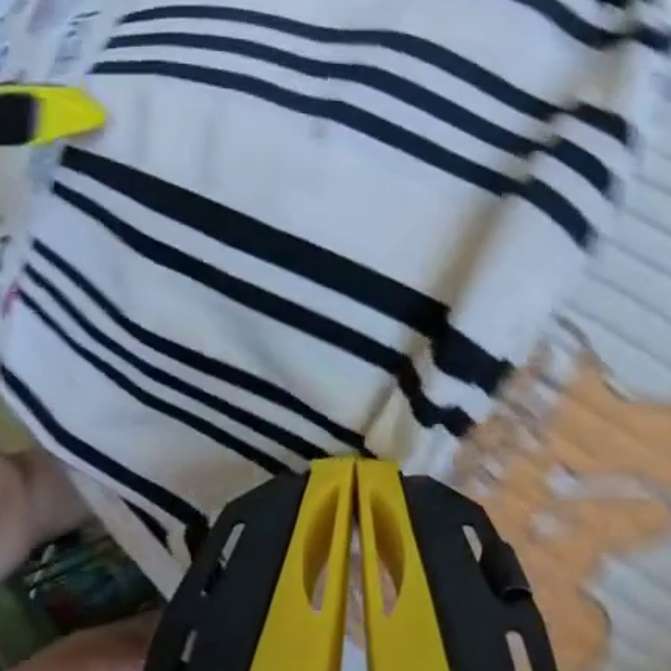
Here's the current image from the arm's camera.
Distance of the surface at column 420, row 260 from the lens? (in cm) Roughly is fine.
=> 15 centimetres
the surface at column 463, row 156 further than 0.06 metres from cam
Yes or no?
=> yes
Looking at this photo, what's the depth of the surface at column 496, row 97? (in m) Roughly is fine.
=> 0.15 metres
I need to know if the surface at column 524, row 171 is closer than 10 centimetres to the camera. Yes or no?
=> no
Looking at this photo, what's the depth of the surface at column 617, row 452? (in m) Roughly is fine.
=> 0.12 metres
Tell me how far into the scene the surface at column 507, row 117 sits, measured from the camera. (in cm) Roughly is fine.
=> 14 centimetres
